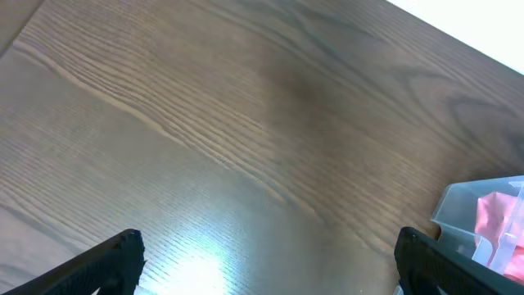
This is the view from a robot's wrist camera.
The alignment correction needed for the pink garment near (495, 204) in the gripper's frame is 28.9 centimetres to the right and 13.4 centimetres down.
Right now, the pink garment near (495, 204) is 37.1 centimetres from the gripper tips.
